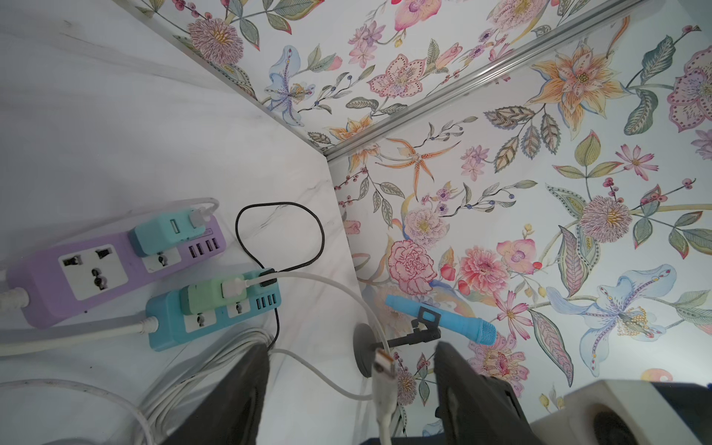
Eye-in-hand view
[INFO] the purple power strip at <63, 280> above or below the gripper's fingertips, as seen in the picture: above
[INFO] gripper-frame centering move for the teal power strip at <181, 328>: 0.161 metres to the left, 0.105 metres down
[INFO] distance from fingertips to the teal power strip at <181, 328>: 0.218 metres
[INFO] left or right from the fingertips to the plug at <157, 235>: left
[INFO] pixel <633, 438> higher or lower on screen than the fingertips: lower
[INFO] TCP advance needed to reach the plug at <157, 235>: 0.118 metres
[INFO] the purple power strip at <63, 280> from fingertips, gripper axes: 0.205 metres to the left, 0.029 metres down, 0.076 metres forward
